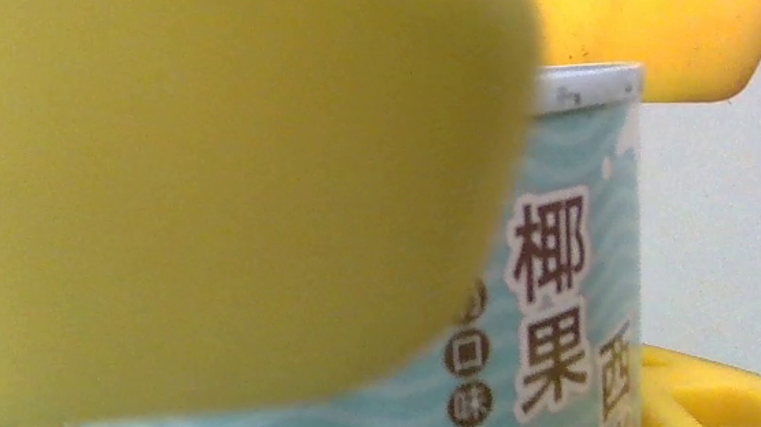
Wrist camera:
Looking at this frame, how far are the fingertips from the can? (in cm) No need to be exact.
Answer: 4cm.
